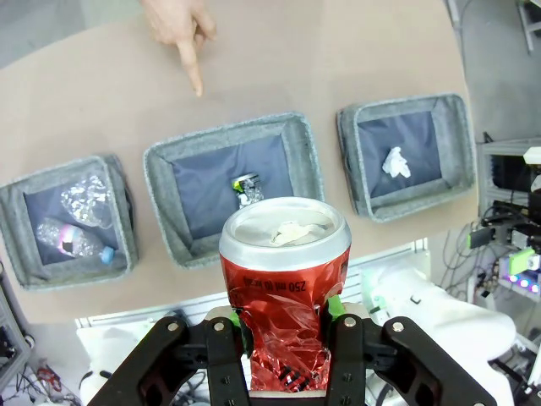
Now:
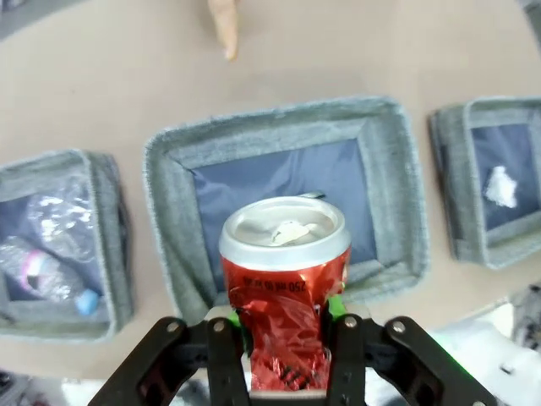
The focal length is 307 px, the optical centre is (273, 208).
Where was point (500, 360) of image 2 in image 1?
[411, 293]
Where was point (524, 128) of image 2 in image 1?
[427, 115]
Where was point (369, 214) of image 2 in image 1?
[290, 184]
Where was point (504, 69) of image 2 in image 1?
[413, 67]
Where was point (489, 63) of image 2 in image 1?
[398, 64]
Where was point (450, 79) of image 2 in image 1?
[359, 83]
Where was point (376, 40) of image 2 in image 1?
[299, 58]
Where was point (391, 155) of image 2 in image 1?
[304, 145]
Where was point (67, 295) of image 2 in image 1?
[92, 252]
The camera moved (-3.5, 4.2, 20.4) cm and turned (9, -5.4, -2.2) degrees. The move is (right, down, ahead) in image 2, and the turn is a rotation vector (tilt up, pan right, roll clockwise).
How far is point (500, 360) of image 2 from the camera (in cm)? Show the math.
Same point in image 1: (411, 293)
Lens distortion: too large to triangulate
Depth by eye ≈ 41.7 cm
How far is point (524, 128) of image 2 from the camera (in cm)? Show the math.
Same point in image 1: (427, 115)
Lens distortion: too large to triangulate
Depth by eye ≈ 40.2 cm
